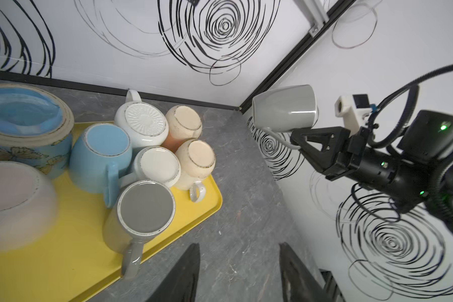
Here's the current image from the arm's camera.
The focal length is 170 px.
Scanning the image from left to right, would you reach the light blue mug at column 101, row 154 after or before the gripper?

Before

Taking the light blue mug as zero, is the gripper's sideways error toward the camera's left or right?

Right

